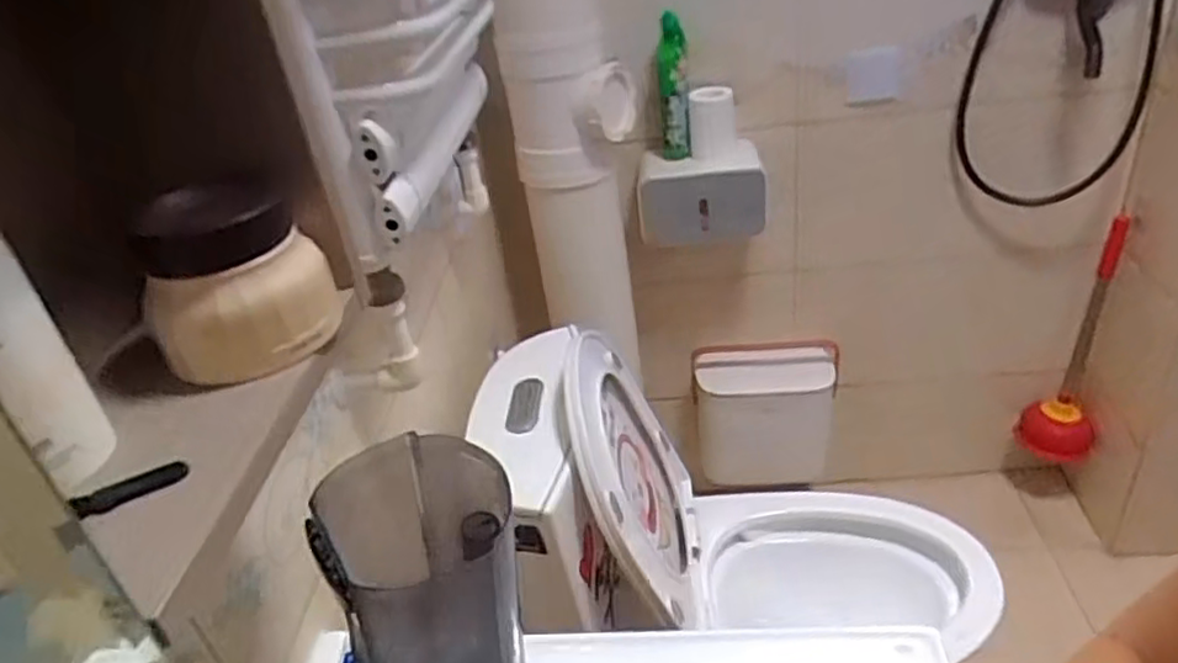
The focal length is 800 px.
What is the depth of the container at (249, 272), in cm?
38.8
